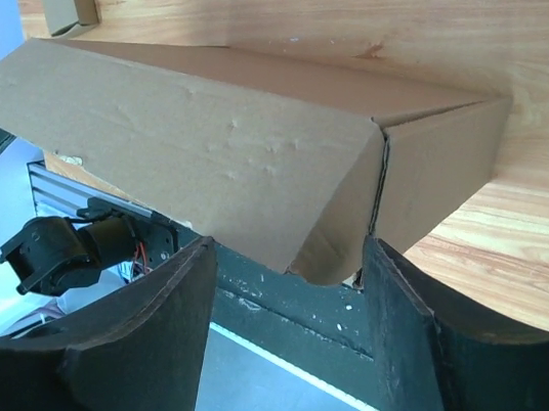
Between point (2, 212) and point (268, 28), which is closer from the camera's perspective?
point (268, 28)

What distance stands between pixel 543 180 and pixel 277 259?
0.23 meters

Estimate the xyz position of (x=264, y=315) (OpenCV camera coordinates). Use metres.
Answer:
(-0.010, 0.120, 0.482)

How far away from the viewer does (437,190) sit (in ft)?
0.69

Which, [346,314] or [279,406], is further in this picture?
[279,406]

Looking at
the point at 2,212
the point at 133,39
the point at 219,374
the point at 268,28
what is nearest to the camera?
the point at 268,28

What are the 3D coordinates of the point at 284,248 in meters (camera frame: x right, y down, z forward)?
(0.003, 0.014, 0.140)

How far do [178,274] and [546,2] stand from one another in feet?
0.89

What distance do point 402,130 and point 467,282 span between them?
0.702 feet

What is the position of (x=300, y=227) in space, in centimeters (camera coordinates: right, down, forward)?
(0.8, 0.7, 14.1)

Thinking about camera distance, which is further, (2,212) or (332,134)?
(2,212)

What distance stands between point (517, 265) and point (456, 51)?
0.15m

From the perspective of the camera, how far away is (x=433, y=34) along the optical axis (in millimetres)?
296

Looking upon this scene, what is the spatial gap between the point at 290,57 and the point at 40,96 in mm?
208

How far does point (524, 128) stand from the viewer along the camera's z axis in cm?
27.6

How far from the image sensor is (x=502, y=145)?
0.943ft

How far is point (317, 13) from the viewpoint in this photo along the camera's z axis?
348 millimetres

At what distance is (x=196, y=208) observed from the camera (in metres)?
0.16

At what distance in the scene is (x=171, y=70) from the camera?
0.708 ft

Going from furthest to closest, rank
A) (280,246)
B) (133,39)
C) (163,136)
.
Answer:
(133,39) > (163,136) > (280,246)

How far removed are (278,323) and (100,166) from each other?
0.33 metres

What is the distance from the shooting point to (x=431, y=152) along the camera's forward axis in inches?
7.43

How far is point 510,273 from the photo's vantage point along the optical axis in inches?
12.12
